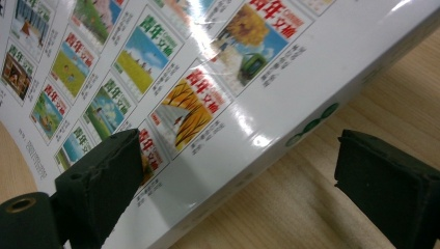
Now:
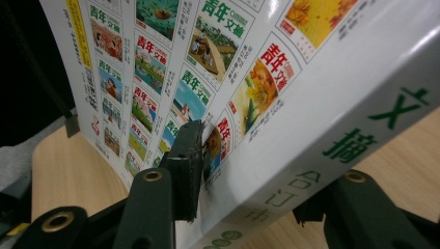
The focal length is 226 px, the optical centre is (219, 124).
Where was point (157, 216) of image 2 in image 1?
on the gripper
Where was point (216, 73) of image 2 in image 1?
moved
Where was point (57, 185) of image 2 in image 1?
out of view
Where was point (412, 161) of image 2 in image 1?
out of view
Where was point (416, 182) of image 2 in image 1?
out of view
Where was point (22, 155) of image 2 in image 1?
out of view
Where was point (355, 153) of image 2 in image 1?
on the gripper
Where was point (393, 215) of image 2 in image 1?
on the gripper
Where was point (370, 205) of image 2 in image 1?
on the gripper
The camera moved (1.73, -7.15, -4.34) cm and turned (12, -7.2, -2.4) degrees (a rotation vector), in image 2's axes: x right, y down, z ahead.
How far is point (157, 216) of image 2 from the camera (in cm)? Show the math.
Match in image 1: it moves with the camera, so can't triangulate
Depth ~ 5.3 cm
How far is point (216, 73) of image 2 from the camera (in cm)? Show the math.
Match in image 1: it moved, so can't triangulate
Depth ~ 9.7 cm
